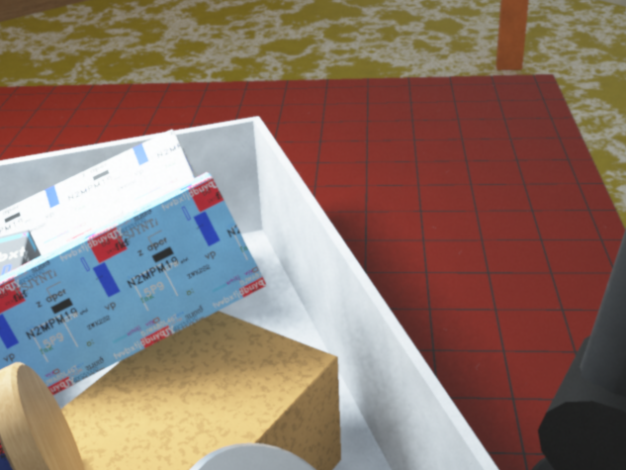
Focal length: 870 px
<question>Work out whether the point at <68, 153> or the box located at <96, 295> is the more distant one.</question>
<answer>point at <68, 153></answer>
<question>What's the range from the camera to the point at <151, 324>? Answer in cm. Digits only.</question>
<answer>52.8</answer>
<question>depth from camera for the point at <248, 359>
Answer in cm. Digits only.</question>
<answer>54.4</answer>
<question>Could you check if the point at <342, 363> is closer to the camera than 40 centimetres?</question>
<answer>no</answer>
